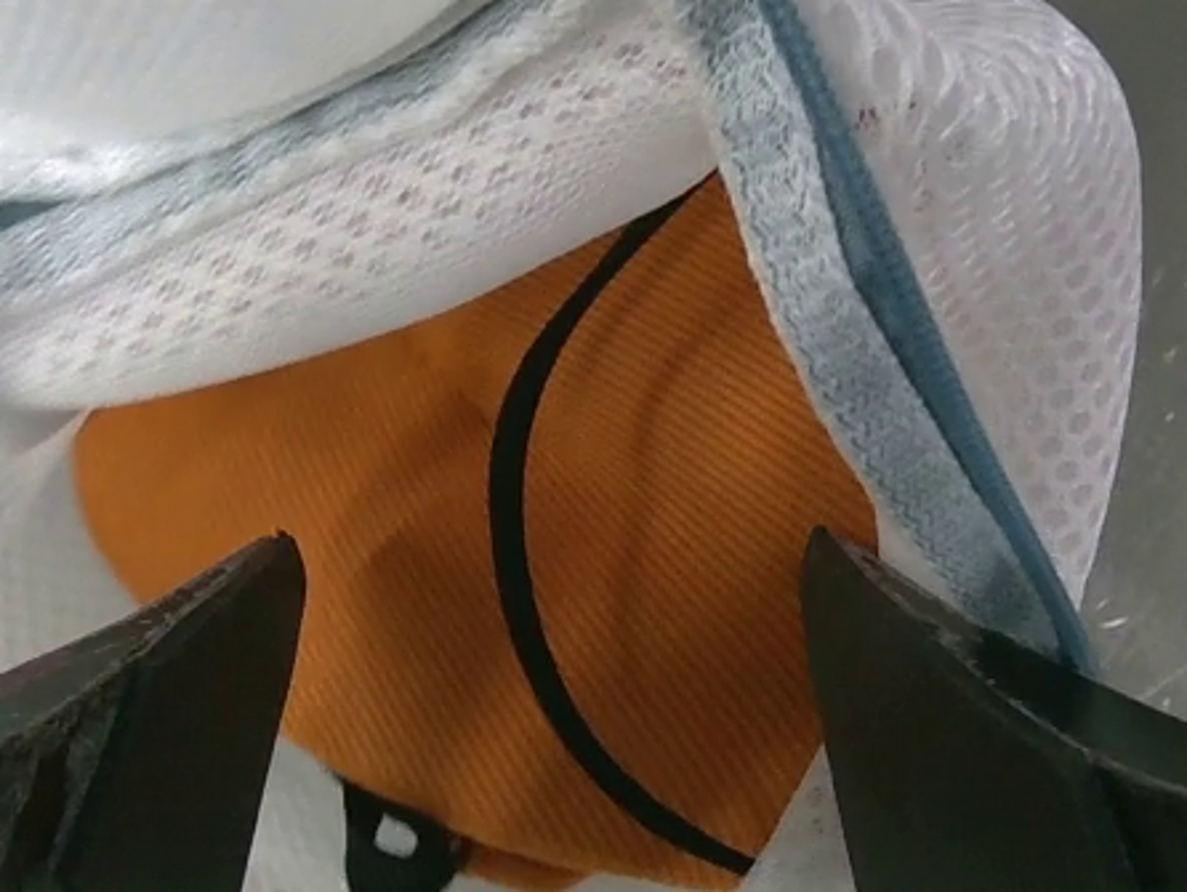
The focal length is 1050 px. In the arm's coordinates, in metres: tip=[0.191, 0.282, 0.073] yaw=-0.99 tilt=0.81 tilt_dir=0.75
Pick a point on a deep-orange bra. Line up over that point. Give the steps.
Deep-orange bra: pixel (525, 621)
Going straight down, the gripper lands at: (581, 522)
Gap right in the image ~ -0.010 m
Gap up in the image ~ -0.017 m
Image right, in the arm's axes = (cos(yaw), sin(yaw)) = (cos(-0.99), sin(-0.99)) = (0.549, -0.836)
Image up, in the arm's axes = (-sin(yaw), cos(yaw)) = (0.836, 0.549)
Move = gap right * image right + gap up * image up = -0.010 * (0.549, -0.836) + (-0.017) * (0.836, 0.549) = (-0.020, -0.001) m
Target = tip + move = (0.191, 0.282) + (-0.020, -0.001) = (0.171, 0.281) m
Distance to move = sqrt((-0.020)**2 + (-0.001)**2) = 0.02002 m
Lined up already (within 0.02 m)? 0.02002 >= 0.02, so no
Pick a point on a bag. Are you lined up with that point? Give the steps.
Bag: pixel (980, 299)
Going straight down, the gripper lands at: (581, 522)
Gap right in the image ~ 0.051 m
Gap up in the image ~ 0.036 m
Image right, in the arm's axes = (cos(yaw), sin(yaw)) = (cos(-0.99), sin(-0.99)) = (0.549, -0.836)
Image up, in the arm's axes = (-sin(yaw), cos(yaw)) = (0.836, 0.549)
Move = gap right * image right + gap up * image up = 0.051 * (0.549, -0.836) + 0.036 * (0.836, 0.549) = (0.058, -0.023) m
Target = tip + move = (0.191, 0.282) + (0.058, -0.023) = (0.249, 0.259) m
Distance to move = sqrt(0.058**2 + (-0.023)**2) = 0.062 m
Lined up (within 0.02 m)? 0.062 >= 0.02, so no
